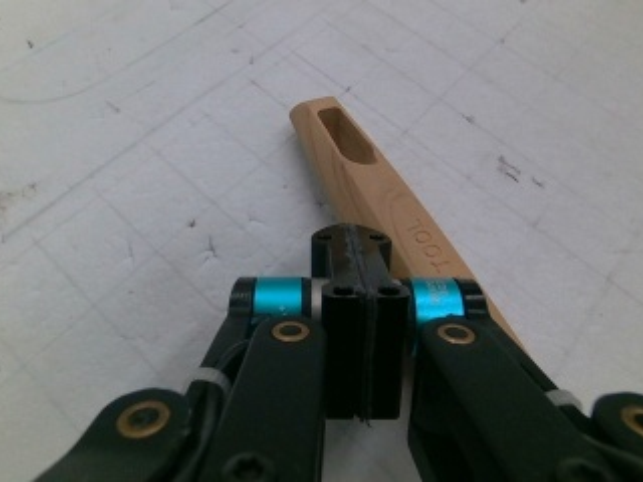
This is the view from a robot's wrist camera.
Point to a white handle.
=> no white handle visible
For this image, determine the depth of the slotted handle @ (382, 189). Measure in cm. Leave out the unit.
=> 10.0
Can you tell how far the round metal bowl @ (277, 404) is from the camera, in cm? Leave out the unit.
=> not found
